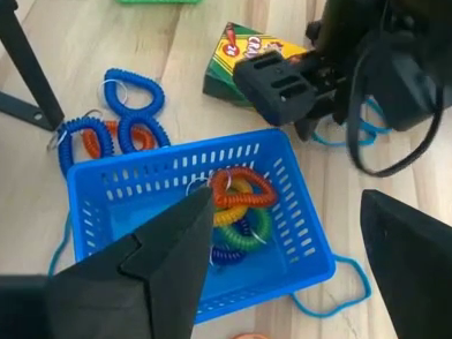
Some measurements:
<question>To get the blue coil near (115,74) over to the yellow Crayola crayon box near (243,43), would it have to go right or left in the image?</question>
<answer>right</answer>
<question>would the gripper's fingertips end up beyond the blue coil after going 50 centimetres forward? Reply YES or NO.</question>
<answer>YES.</answer>
